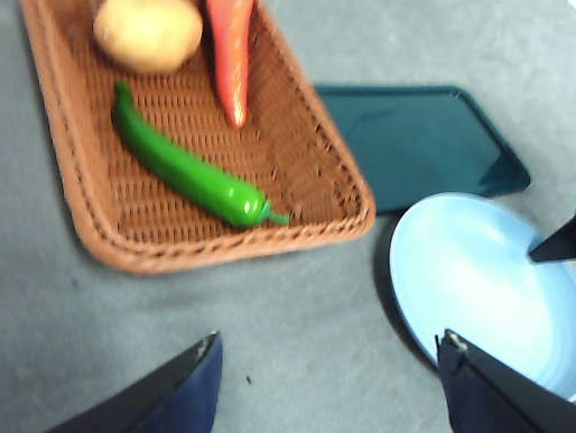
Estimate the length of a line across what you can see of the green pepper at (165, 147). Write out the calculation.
True span ~ 13.8 cm
Edge pixels: (113, 106), (259, 223)
Apparent span = sqrt((259 - 113)**2 + (223 - 106)**2) = 187 px
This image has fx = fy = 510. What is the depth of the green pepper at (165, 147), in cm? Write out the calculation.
Distance = focal length * true span / apparent span = 510 * 13.8 / 187 = 37.6 cm
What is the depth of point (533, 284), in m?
0.48
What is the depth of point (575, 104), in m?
0.74
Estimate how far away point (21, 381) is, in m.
0.27
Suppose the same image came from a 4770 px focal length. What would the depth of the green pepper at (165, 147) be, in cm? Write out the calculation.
Distance = focal length * true span / apparent span = 4770 * 13.8 / 187 = 352.0 cm
